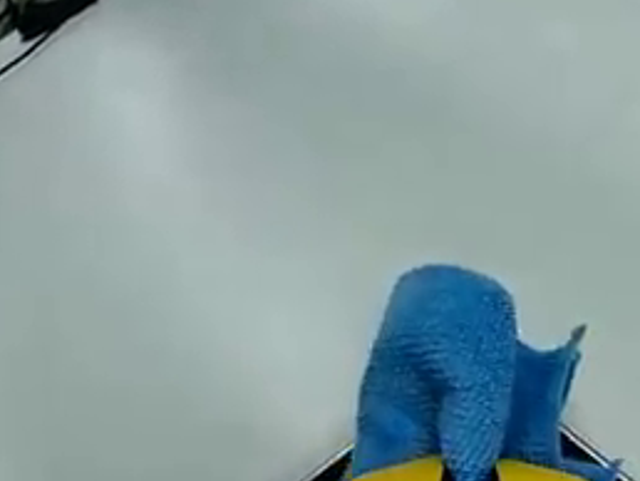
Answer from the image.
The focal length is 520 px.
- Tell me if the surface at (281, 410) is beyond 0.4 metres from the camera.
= no
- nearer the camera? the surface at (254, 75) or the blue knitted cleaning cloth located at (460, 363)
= blue knitted cleaning cloth located at (460, 363)
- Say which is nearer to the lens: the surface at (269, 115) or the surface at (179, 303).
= surface at (179, 303)
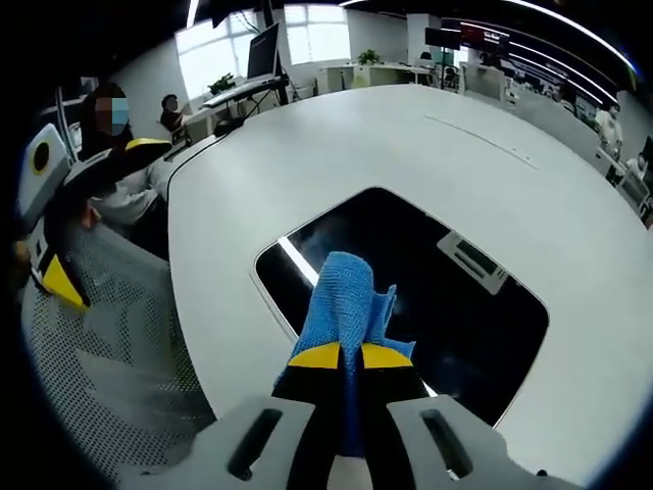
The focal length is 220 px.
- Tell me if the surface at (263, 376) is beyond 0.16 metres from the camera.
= no
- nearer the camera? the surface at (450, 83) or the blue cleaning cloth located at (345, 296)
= blue cleaning cloth located at (345, 296)
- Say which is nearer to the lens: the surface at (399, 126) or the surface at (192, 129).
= surface at (399, 126)
